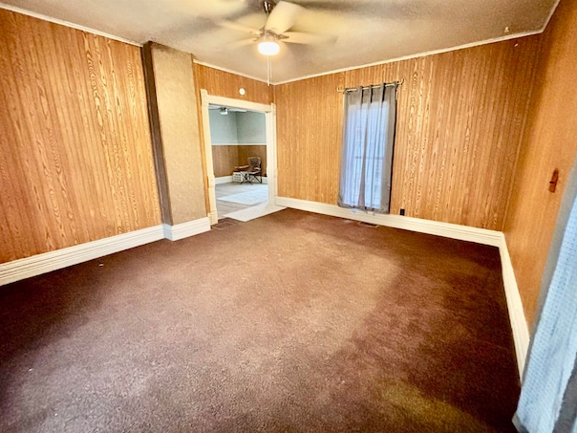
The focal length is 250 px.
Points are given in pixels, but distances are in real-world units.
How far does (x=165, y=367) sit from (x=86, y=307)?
42.7 inches

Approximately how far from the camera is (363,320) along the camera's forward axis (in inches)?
72.3

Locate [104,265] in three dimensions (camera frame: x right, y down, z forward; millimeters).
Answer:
(-2019, 535, 2788)

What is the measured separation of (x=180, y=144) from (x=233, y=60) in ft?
4.82

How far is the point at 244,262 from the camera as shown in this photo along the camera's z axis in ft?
9.13

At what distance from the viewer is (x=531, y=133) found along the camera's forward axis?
243 centimetres

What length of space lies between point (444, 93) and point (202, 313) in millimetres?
3811

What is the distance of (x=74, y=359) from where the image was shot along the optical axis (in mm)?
1533

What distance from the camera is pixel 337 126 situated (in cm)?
426

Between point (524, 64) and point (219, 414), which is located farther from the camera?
point (524, 64)

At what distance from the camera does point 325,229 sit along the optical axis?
3.85 meters

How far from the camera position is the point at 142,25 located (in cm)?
257

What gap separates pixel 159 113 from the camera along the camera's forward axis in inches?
123

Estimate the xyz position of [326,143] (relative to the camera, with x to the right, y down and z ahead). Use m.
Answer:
(0.68, -1.30, 4.45)

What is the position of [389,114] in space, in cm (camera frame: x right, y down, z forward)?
(149, -151, 363)

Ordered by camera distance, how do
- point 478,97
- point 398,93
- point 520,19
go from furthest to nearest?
point 398,93 → point 478,97 → point 520,19

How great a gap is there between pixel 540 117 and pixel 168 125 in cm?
393

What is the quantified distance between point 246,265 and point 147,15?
8.51 ft

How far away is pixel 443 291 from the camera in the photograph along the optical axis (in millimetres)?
2180

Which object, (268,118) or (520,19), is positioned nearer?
(520,19)

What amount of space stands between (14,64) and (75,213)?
1438 millimetres

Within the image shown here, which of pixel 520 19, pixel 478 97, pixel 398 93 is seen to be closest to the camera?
pixel 520 19

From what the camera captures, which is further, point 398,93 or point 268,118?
point 268,118
